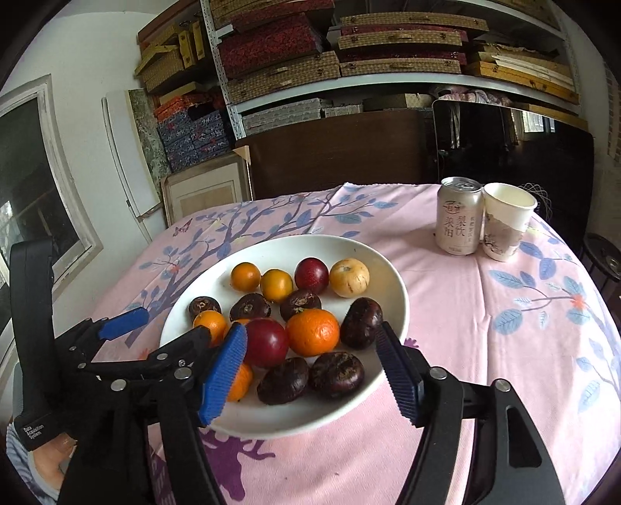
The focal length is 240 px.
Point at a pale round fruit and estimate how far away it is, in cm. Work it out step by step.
Position in the image: (349, 278)
Edges: (329, 278), (369, 278)
Size in the image = 369 - 329 = 40 px
Actual size ≈ 4.1 cm
Depth = focal length * actual size / size in the image = 240 * 4.1 / 40 = 24.6 cm
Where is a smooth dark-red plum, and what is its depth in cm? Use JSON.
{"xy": [267, 343], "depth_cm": 16.5}
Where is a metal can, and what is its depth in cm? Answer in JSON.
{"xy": [459, 216], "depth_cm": 23.8}
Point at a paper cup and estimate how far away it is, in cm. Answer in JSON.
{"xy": [505, 227], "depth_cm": 20.8}
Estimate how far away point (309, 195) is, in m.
0.503
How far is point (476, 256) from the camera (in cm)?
25.7
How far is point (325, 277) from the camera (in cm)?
25.2
